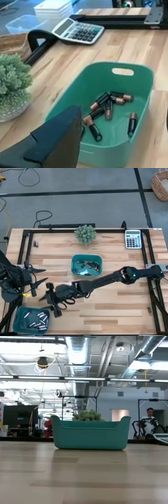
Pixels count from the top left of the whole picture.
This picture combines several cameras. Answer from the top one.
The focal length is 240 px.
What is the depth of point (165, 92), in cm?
52.0
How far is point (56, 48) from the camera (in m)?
0.773
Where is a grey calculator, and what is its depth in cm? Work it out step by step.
Location: (79, 30)
Opposite edges: (54, 26), (99, 37)
Apparent span = √((99 − 54)² + (37 − 26)²) = 46 px
Real span ≈ 15.9 cm
Depth = focal length × real span / apparent span = 240 × 15.9 / 46 = 83.0 cm
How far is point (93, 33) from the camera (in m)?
0.789
